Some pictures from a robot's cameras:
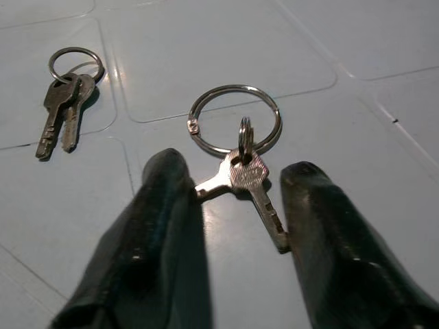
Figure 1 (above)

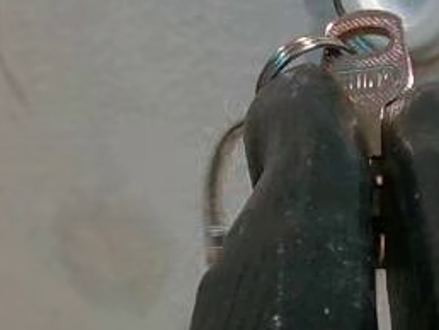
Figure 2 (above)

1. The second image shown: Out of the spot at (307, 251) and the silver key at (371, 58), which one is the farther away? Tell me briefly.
That's the silver key at (371, 58).
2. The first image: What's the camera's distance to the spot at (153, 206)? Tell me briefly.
Depth: 0.07m.
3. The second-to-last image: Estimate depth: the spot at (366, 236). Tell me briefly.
Its depth is about 0.06m.
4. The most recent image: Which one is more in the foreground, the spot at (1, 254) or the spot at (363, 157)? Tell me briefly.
the spot at (363, 157)
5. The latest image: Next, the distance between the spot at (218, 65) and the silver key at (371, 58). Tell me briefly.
That's roughly 0.08m.
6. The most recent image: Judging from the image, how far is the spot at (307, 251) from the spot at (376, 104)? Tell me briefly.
Roughly 0.06m in a straight line.
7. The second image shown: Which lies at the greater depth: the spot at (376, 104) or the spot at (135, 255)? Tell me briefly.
The spot at (135, 255), by depth.
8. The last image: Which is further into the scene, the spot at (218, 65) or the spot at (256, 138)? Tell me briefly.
The spot at (218, 65) is further.
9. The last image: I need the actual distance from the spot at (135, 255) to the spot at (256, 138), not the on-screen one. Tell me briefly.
Around 0.16m.
